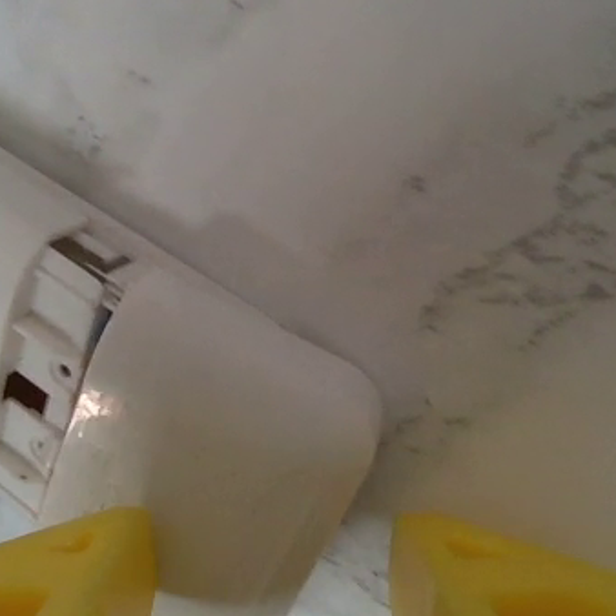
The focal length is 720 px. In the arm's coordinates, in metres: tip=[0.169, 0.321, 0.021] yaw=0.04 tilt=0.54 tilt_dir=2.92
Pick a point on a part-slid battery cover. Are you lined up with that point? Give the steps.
Part-slid battery cover: pixel (234, 463)
Spot straight below the gripper: (272, 545)
Gap right in the image ≈ -0.002 m
Gap up in the image ≈ 0.014 m
Image right, in the arm's axes = (cos(yaw), sin(yaw)) = (cos(0.04), sin(0.04)) = (0.999, 0.040)
Image up, in the arm's axes = (-sin(yaw), cos(yaw)) = (-0.040, 0.999)
Move = gap right · image right + gap up · image up = -0.002 · (0.999, 0.040) + 0.014 · (-0.040, 0.999) = (-0.003, 0.014) m
New position = tip + move = (0.169, 0.321) + (-0.003, 0.014) = (0.166, 0.335) m
Length of the move = √((-0.003)² + 0.014²) = 0.014 m
Lined up (within 0.02 m)? 0.014 < 0.02, so yes
